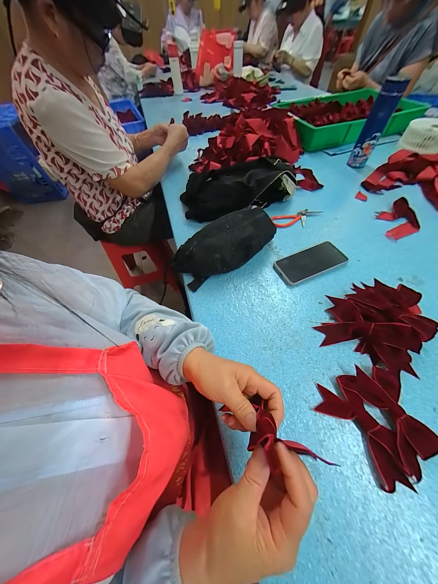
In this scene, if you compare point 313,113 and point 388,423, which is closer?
point 388,423

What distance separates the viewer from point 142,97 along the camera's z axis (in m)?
1.348

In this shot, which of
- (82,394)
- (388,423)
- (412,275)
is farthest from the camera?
(412,275)

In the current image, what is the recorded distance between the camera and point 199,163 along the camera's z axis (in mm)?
746

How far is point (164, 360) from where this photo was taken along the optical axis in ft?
0.867

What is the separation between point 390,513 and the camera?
0.234 metres

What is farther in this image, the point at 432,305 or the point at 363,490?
the point at 432,305

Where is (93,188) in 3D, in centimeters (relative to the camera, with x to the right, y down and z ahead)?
(-42.9, -35.4, 64.1)

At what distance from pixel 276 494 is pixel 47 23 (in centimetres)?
90.9

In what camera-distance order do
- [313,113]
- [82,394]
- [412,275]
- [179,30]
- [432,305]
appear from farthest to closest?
[179,30] → [313,113] → [412,275] → [432,305] → [82,394]

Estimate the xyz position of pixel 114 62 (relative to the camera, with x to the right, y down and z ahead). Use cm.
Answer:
(-73.4, -161.6, 132.1)

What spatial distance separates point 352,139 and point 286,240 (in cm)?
65.7

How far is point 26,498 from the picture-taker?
13.3cm

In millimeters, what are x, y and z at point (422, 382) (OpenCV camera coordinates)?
(334, 148, 309)

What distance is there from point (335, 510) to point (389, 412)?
5.98 inches

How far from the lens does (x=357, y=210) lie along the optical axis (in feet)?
1.823

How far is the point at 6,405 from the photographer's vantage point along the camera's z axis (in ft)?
0.459

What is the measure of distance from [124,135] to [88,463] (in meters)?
0.893

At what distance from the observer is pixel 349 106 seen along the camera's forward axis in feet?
2.804

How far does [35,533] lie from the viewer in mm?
132

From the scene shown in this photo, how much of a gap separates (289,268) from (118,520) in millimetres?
453

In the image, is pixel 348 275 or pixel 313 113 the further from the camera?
pixel 313 113

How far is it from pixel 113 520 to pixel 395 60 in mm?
1926
